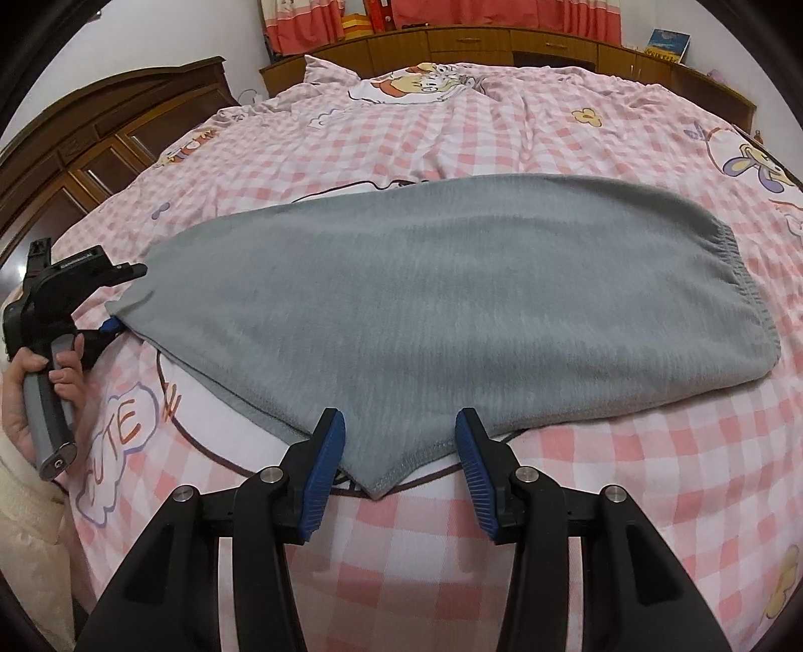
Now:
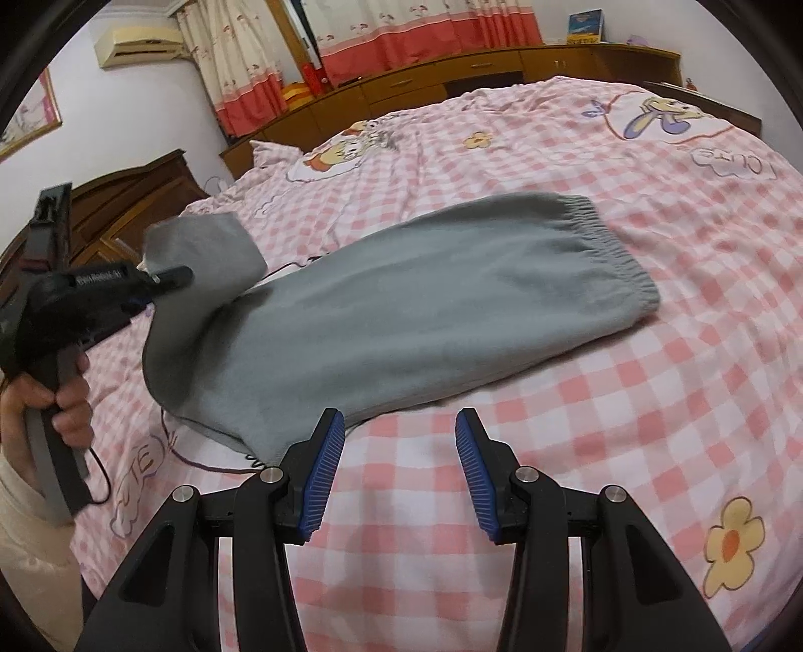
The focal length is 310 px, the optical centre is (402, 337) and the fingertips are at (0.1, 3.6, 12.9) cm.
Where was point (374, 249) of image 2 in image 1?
[506, 194]
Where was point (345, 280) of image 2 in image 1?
[475, 219]
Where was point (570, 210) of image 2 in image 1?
[719, 236]
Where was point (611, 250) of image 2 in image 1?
[752, 292]
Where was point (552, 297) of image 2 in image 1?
[715, 324]
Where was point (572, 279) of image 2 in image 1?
[731, 312]
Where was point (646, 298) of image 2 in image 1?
[777, 354]
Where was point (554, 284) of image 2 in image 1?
[716, 311]
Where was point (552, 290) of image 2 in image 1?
[716, 317]
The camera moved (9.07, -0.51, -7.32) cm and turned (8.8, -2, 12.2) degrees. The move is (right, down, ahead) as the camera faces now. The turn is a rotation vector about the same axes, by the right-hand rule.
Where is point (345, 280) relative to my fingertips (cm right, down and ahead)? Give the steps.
Match in image 1: (475, 219)
Lens distortion: small
With the camera's turn undone = (475, 219) rotated by (-8.8, 2, -12.2) degrees = (462, 257)
Shift in x = 462 - 345 = 117 px
Pixels from centre = 462 - 402 = 60 px
Depth = (focal length * move right - pixels from centre * move ahead) / shift = (310 * 9.07 - 60 * (-7.32)) / 117 = (2811.7 - (-439.2)) / 117 = 3250.9 / 117 = 27.8 cm
Right of the camera ≈ -5.2 cm
Down from the camera ≈ -5.3 cm
Offset = (right, down, depth) - fingertips = (-5.2, -5.3, 27.8) - (0.1, 3.6, 12.9) = (-5.3, -8.9, 14.9) cm
Between the fingers? no
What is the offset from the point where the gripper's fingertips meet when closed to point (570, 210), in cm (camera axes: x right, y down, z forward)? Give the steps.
Match in image 1: (719, 236)
Lens distortion: too large to triangulate
Depth by eye ≈ 20.8 cm
Right of the camera ≈ 13.6 cm
Down from the camera ≈ -10.2 cm
Offset = (right, down, depth) - fingertips = (13.6, -10.2, 20.8) - (0.1, 3.6, 12.9) = (13.5, -13.8, 7.9) cm
Between the fingers? no
